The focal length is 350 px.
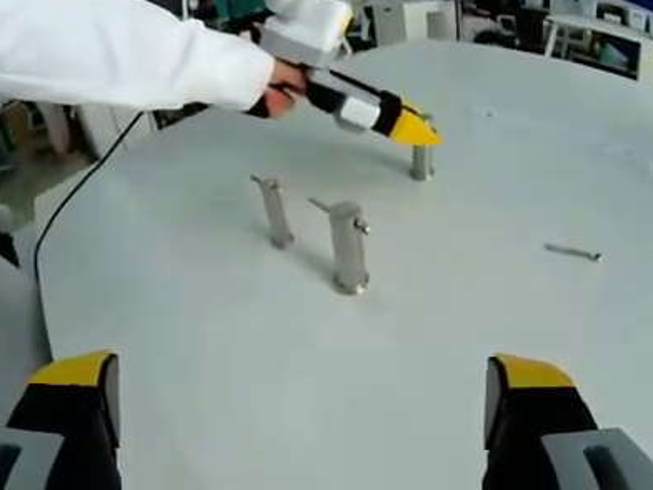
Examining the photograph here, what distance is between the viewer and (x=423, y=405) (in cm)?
17.8

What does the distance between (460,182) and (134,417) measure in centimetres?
34.3

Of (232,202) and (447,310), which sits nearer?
(447,310)

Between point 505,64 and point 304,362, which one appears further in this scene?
point 505,64

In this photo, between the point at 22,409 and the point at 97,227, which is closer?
the point at 22,409

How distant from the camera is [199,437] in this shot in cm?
17.3

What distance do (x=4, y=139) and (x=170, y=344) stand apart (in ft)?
16.81

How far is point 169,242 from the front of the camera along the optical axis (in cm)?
32.1

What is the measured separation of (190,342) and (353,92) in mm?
238

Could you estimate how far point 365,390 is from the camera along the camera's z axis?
0.19 metres

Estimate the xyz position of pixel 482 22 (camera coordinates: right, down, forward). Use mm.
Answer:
(1910, -2486, 3270)

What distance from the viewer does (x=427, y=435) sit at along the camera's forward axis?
0.538 ft

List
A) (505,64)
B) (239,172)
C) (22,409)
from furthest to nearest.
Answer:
(505,64)
(239,172)
(22,409)

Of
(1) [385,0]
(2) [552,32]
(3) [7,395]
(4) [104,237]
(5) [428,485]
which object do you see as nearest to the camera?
(5) [428,485]

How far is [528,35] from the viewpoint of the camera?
10.439 ft

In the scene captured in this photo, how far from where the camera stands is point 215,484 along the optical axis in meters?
0.15

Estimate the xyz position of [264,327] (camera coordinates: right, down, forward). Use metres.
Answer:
(-0.041, 0.056, 0.234)

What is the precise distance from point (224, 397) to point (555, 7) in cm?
525.4

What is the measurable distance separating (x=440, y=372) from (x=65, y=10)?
1.125ft

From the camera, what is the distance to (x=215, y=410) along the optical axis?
187mm

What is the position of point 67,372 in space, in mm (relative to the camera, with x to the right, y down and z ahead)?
(-75, 41, 81)

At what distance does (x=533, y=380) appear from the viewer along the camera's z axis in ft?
0.29

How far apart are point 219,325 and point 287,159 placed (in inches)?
9.76
